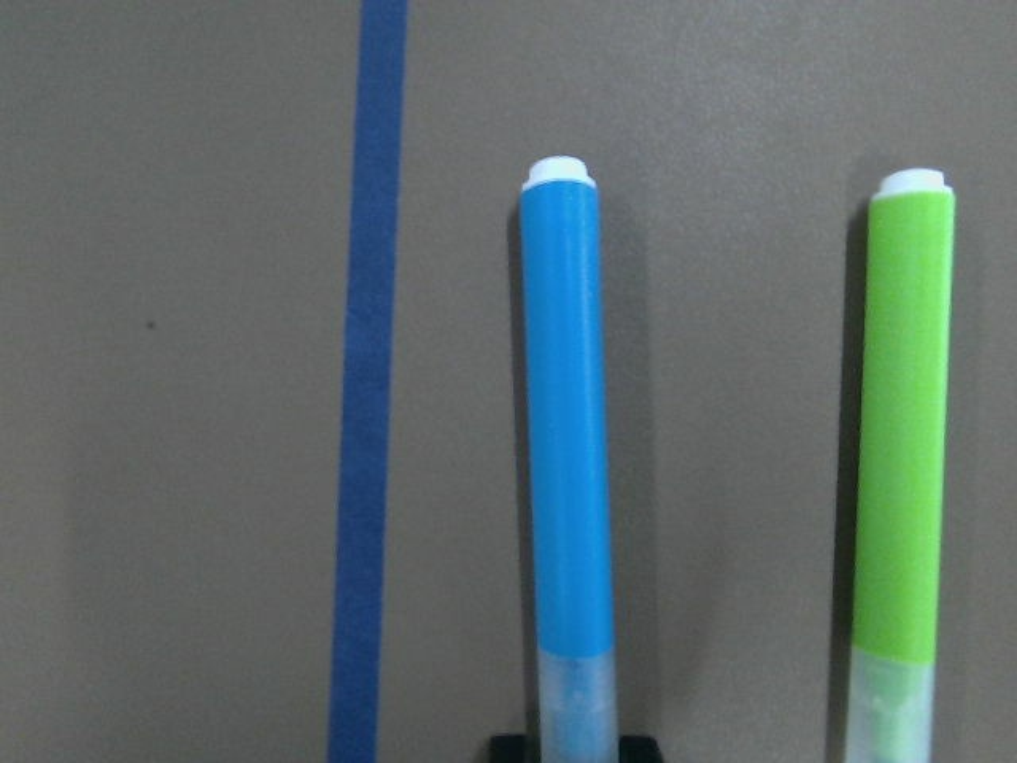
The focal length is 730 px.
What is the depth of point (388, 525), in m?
0.154
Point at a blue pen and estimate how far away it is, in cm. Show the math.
Position in the image: (560, 215)
Opposite edges: (531, 461), (606, 458)
Size in pixels = sqrt((606 - 531)^2 + (461 - 458)^2) = 75 px
Real size ≈ 1.5 cm
Depth = focal length * real size / size in pixels = 730 * 1.5 / 75 = 14.6 cm
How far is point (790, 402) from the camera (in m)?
0.156
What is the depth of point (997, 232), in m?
0.159
